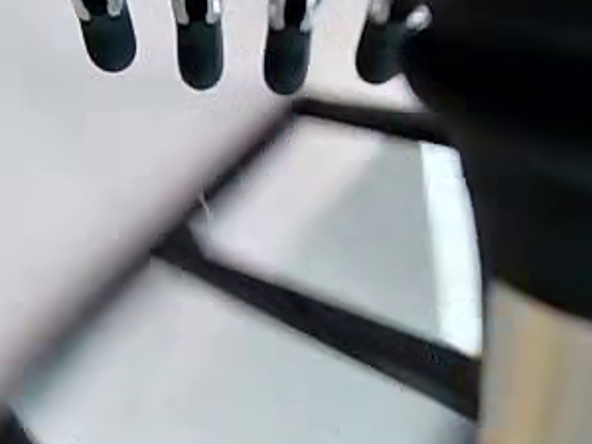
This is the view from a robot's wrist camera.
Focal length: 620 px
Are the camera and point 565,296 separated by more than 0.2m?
No.
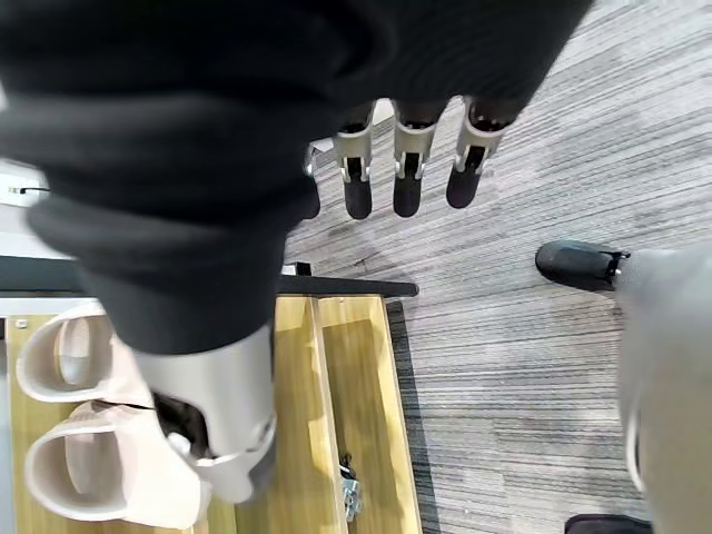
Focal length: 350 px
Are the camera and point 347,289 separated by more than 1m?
No.
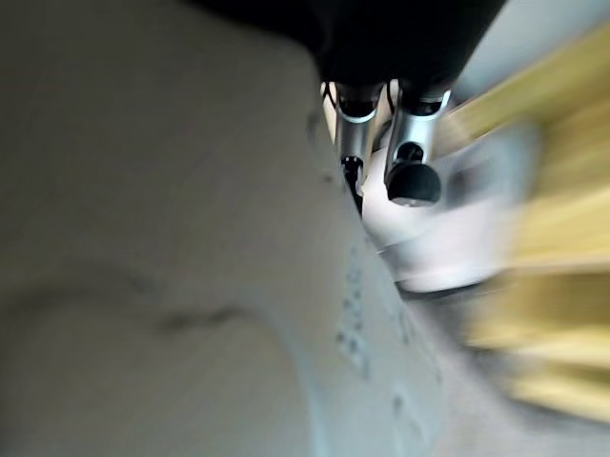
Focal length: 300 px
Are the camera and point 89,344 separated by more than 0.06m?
No.
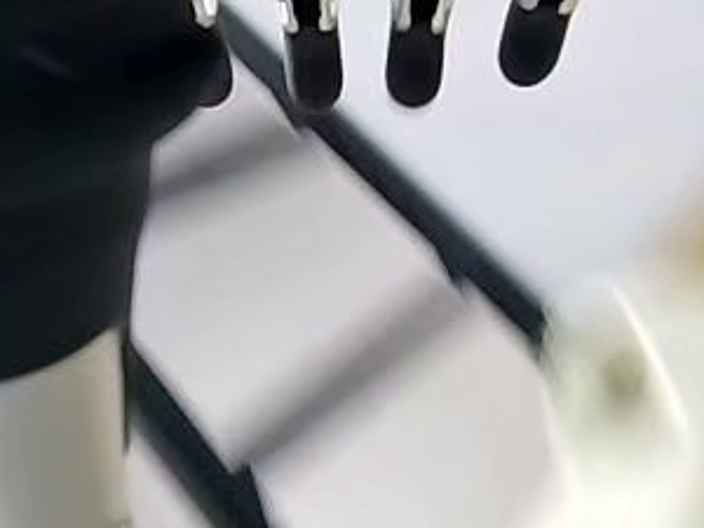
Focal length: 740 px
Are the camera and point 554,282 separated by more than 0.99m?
No.
